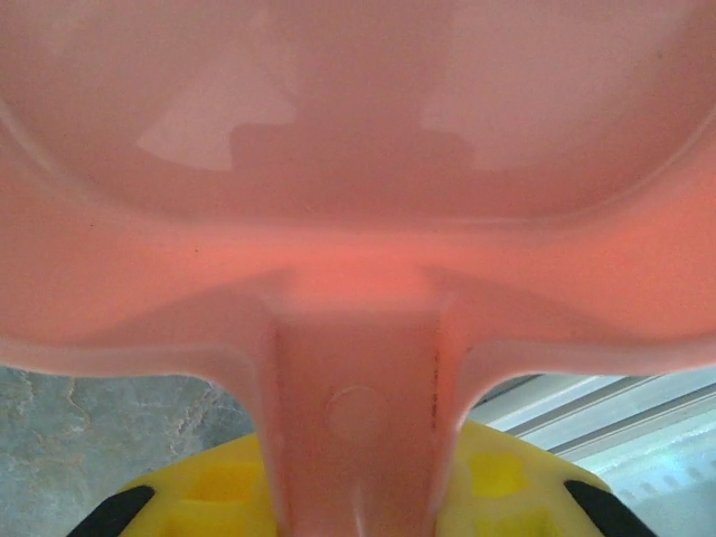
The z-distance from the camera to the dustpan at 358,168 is 7.4 cm.
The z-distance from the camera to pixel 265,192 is 7.5 cm.
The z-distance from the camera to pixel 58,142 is 7.4 cm.
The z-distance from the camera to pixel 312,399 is 6.1 cm.
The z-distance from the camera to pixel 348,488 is 6.4 cm.
